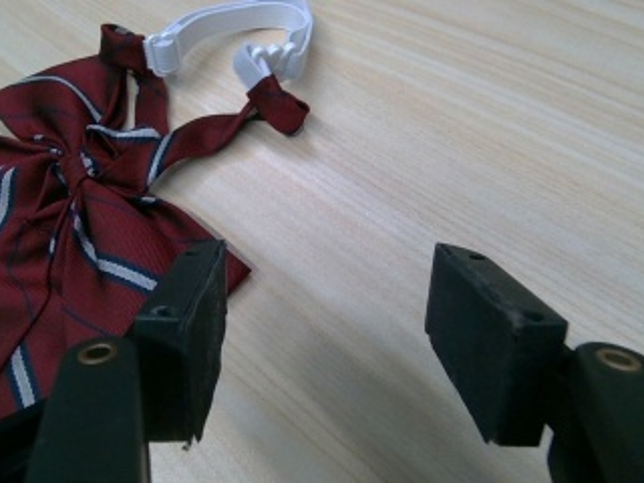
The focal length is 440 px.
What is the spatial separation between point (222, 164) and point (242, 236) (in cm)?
3.0

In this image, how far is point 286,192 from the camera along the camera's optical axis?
0.149 metres

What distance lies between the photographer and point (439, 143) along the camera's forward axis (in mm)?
154

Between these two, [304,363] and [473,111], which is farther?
[473,111]

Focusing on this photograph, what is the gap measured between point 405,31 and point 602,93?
0.073 m

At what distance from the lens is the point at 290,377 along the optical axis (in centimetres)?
12.5

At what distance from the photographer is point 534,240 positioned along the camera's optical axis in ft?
0.453

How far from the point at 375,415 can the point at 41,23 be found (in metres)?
0.223

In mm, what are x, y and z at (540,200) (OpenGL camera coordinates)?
(68, 13, -143)

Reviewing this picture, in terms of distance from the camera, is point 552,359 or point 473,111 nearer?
point 552,359

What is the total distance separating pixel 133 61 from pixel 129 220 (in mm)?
68

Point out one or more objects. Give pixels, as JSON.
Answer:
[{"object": "bow tie", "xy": [31, 232]}]

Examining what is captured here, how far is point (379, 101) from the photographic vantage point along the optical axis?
0.163m

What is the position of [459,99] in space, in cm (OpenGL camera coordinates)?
(4.9, 5.1, -16.1)

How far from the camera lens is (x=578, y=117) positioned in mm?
155

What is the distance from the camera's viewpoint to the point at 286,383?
0.409 ft

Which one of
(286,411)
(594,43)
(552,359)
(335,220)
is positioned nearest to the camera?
(552,359)

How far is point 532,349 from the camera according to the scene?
0.070 m
